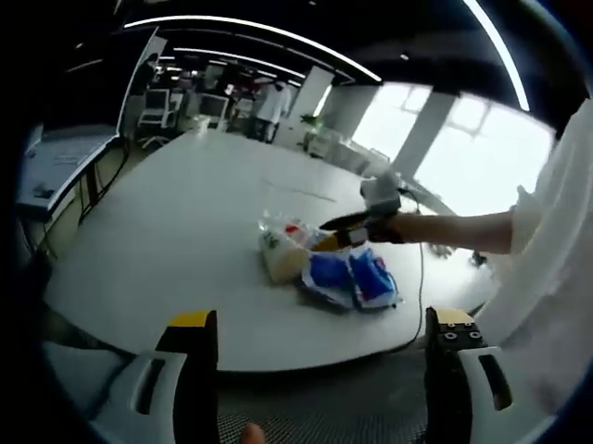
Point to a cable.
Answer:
[422,277]

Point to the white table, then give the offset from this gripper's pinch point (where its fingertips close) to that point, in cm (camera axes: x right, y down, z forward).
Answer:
(167, 231), offset (-28.0, -4.4, 17.1)

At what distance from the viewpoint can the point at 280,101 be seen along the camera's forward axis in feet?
7.808

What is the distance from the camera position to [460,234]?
27.9 centimetres

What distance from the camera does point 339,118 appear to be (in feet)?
16.009

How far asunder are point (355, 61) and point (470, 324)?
202.65 inches

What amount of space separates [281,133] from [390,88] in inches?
108.36

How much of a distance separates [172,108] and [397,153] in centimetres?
407.3

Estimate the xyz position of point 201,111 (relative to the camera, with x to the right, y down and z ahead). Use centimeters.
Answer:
(-148.2, -151.4, 188.4)

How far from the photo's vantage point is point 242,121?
2.754 meters

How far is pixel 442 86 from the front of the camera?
220.2 centimetres

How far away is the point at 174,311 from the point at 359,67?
16.232 ft

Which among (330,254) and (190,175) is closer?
(330,254)

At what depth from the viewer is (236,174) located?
0.605 metres

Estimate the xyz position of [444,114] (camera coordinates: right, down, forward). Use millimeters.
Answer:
(2058, -1840, 2264)

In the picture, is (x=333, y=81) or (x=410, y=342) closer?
(x=410, y=342)

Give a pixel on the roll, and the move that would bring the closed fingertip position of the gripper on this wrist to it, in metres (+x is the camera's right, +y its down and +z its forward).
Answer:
[281, 261], offset (-0.054, 0.003, 0.190)

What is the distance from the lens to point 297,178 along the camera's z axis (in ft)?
2.651

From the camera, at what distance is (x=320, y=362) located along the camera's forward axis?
23.6 centimetres

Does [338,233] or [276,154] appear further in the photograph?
[276,154]
